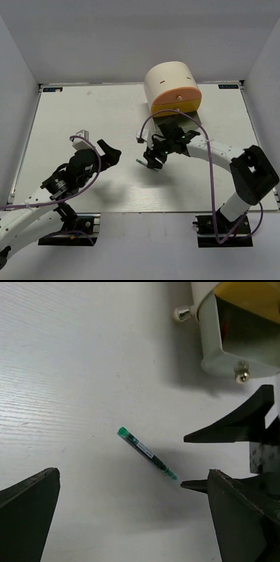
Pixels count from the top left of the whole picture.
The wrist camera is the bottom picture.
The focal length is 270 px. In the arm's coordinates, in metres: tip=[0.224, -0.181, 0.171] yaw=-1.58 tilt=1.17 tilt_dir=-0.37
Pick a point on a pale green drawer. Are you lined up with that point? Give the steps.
Pale green drawer: at (245, 337)
Going straight down, the gripper lands at: (36, 479)
Gap right in the image ≈ 0.332 m
Gap up in the image ≈ 0.258 m
Image right, in the arm's axes = (cos(yaw), sin(yaw)) = (cos(-1.58), sin(-1.58)) = (-0.009, -1.000)
Image up, in the arm's axes = (-sin(yaw), cos(yaw)) = (1.000, -0.009)
Move = gap right × image right + gap up × image up = 0.332 × (-0.009, -1.000) + 0.258 × (1.000, -0.009) = (0.255, -0.334) m
Goal = tip + move = (0.224, -0.181) + (0.255, -0.334) = (0.479, -0.515) m
Distance to move = √(0.255² + (-0.334)²) = 0.420 m
Lined up (within 0.02 m)? 0.420 ≥ 0.02, so no
